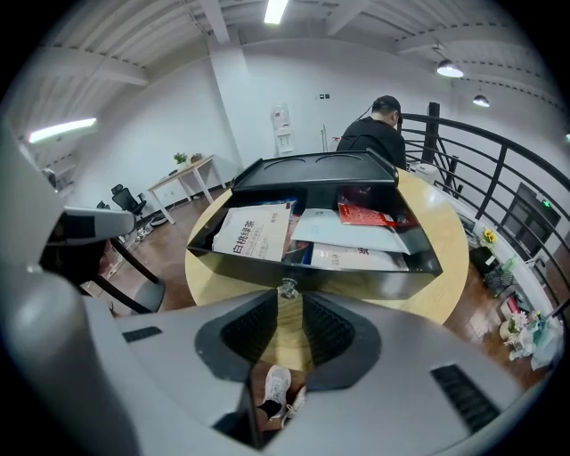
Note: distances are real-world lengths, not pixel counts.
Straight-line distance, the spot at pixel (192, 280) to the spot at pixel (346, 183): 10 in.
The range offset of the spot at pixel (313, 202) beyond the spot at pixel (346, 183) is 1 in.
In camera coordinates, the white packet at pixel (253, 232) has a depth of 6 in.
